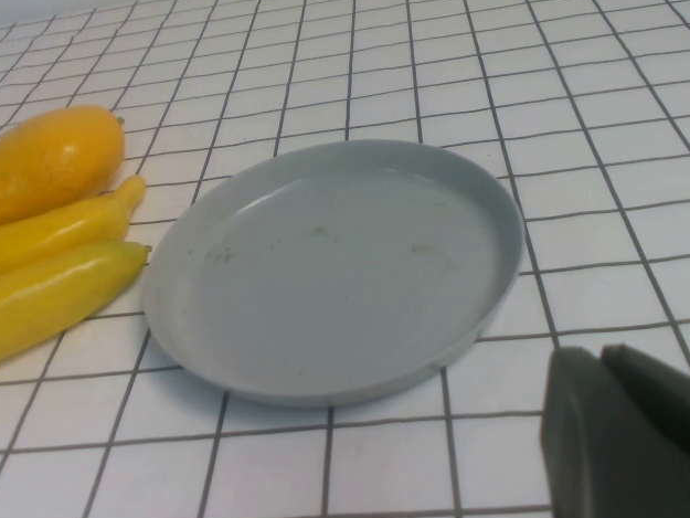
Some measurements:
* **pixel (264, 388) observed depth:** 30.4 cm
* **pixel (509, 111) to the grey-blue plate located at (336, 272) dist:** 18.0 cm
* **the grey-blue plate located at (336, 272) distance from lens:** 35.5 cm
